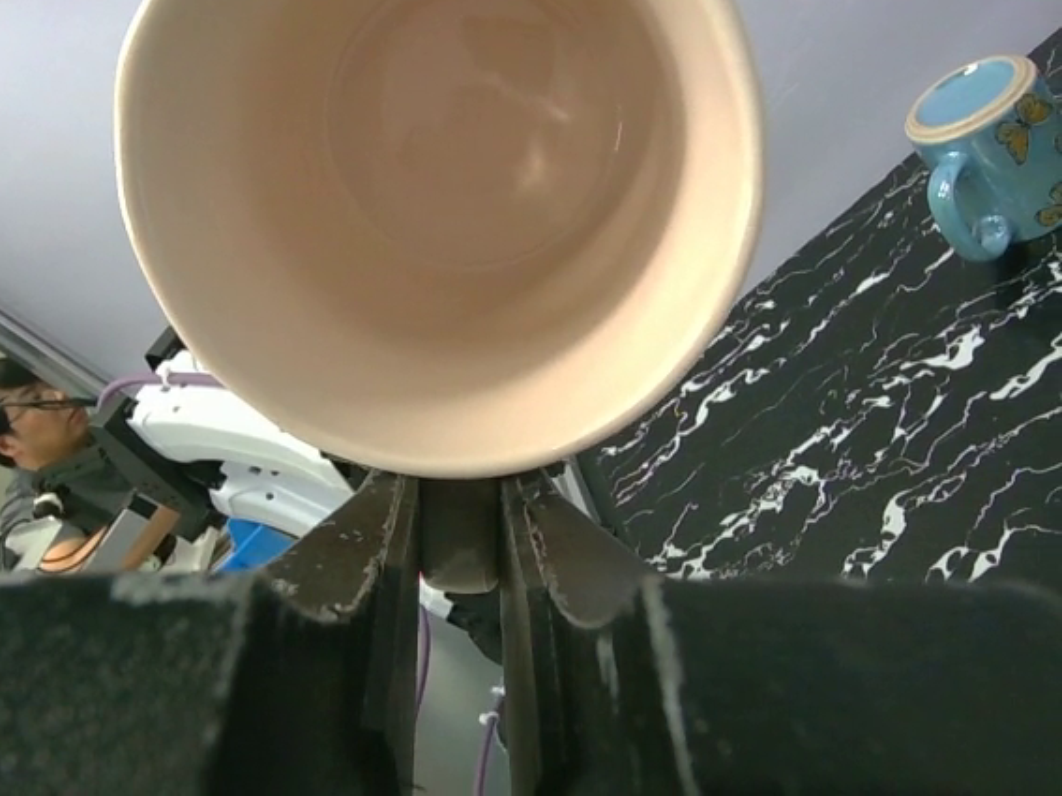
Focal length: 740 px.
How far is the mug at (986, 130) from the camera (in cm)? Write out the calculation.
Real size ≈ 13.3 cm
Endpoints: (966, 67), (1021, 240)
Size in pixels = √((1021 − 966)² + (240 − 67)²) = 182 px
Depth = focal length × real size ÷ size in pixels = 740 × 13.3 ÷ 182 = 54.1 cm
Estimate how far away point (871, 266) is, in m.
0.646
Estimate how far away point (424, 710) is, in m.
0.703
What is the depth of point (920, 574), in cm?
44.4
